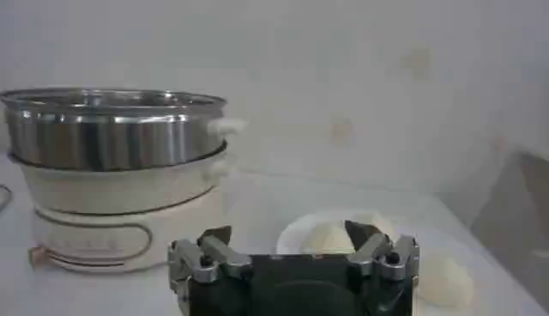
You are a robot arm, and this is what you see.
Query: Out of the spot at pixel [301, 159] and the spot at pixel [103, 124], which one is the farther away? Tell me briefly.
Result: The spot at pixel [301, 159], it's more distant.
Query: The spot at pixel [134, 210] and the spot at pixel [44, 64]: which of them is farther from the lens? Tell me briefly.
Result: The spot at pixel [44, 64] sits farther back.
Query: What's the depth to the spot at pixel [98, 180]? Tell me briefly.
Result: I'd estimate 12.8 inches.
Query: I want to know how far the spot at pixel [56, 179] is from the camera. Tell me briefly.
Result: Looks like 12.9 inches.
Query: The spot at pixel [301, 159] and the spot at pixel [44, 64]: distance? Tell me briefly.
Result: Somewhere around 32.0 inches.
Query: How much distance separates the camera from the spot at pixel [364, 25]? Tell me briefly.
Result: Depth: 26.5 inches.
Query: The spot at pixel [98, 180] is how far from the spot at pixel [364, 25]? Tell me briefly.
Result: Somewhere around 25.6 inches.
